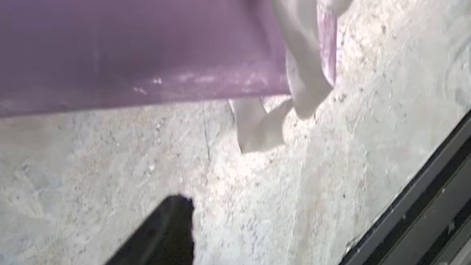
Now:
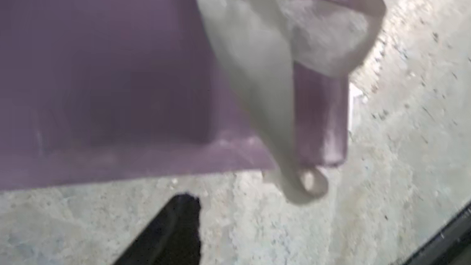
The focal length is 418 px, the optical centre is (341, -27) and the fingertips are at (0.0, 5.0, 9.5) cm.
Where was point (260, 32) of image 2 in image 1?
out of view
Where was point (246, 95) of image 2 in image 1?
[284, 16]
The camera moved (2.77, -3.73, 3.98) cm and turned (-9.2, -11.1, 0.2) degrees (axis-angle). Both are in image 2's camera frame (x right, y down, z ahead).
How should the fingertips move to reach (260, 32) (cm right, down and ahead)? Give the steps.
In image 1: out of view, so can't triangulate
Estimated depth ~ 10.5 cm
Right of the camera = (x - centre x) * depth / focal length = (260 - 341) * 10.5 / 418 = -2.0 cm
Down from the camera = (y - centre y) * depth / focal length = (32 - (-27)) * 10.5 / 418 = 1.5 cm
From the fingertips = (right, down, depth) - fingertips = (-2.0, 1.5, 10.5) - (0.0, 5.0, 9.5) = (-2.0, -3.5, 1.0) cm
Between the fingers? no
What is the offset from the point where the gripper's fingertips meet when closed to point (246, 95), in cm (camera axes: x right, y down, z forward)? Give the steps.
In image 1: (284, 16)
Lens distortion: small
Without the rotation = (284, 16) rotated by (9.2, 11.1, -0.2) degrees = (366, -52)
Shift in y = -52 - 95 = -147 px
Pixels from centre = -52 - (-27) = -25 px
Depth = (focal length * move down - pixels from centre * move ahead) / shift = (418 * (-3.73) - (-25) * 3.98) / (-147) = (-1559.14 - (-99.5)) / (-147) = -1459.64 / (-147) = 9.9 cm
Right of the camera ~ -2.2 cm
Down from the camera ~ 2.7 cm
From the fingertips = (right, down, depth) - fingertips = (-2.2, 2.7, 9.9) - (0.0, 5.0, 9.5) = (-2.2, -2.3, 0.4) cm
Between the fingers? no
